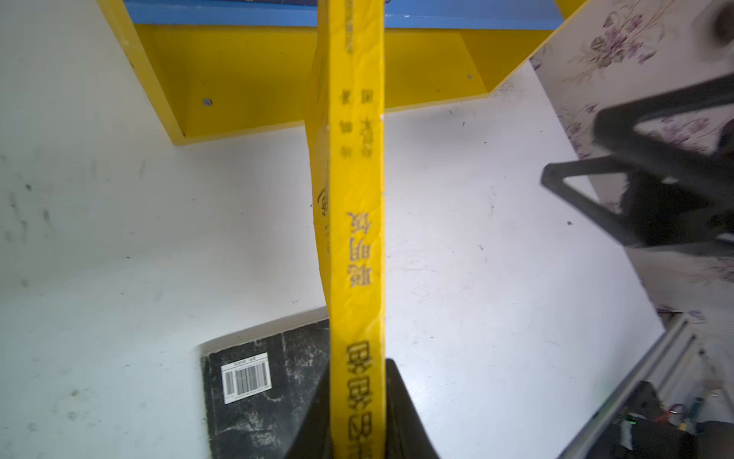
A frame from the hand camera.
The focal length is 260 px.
1. distance pixel [635, 324] and pixel [249, 168]
a) 1146 mm
b) 689 mm
b) 689 mm
2. How far off is pixel [265, 160] from whoever took this picture?
a) 303 mm
b) 3164 mm
c) 1448 mm
d) 663 mm
a) 303 mm
3. Is distance camera to pixel [231, 120] smaller than 420 mm?
a) No
b) Yes
b) Yes
4. I'd like to know the distance between pixel [90, 165] and pixel [272, 436].
a) 484 mm
b) 289 mm
b) 289 mm
5. What's the z-distance of pixel [96, 103] from the camera?
a) 184 mm
b) 258 mm
b) 258 mm
